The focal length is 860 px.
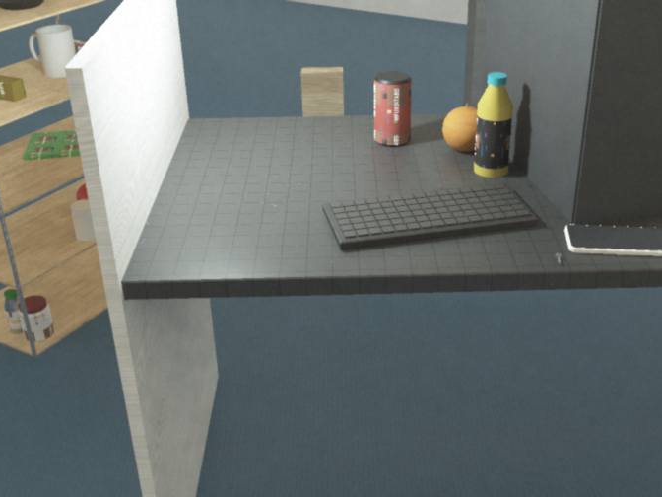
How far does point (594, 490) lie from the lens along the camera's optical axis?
5.466ft

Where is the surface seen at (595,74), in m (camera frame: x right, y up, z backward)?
(0.362, 0.238, -1.169)

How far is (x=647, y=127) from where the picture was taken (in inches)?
48.23

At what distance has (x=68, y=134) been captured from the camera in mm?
2296

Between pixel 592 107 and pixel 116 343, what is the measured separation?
0.74m

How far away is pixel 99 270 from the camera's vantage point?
8.054 ft

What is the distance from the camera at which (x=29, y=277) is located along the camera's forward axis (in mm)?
2055

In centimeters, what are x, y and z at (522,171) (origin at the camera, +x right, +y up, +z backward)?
(32.4, 13.1, -144.8)

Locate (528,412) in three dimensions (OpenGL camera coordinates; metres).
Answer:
(0.432, -0.358, -1.873)

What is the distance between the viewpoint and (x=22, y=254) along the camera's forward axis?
2.15m

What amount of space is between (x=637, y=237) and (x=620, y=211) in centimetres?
7.5

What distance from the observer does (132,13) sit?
1269mm

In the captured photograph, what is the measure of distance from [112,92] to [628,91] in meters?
0.70

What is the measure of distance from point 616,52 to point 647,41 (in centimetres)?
4.7

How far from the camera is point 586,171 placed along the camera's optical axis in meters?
1.24

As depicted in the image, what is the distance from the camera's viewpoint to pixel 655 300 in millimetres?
2248
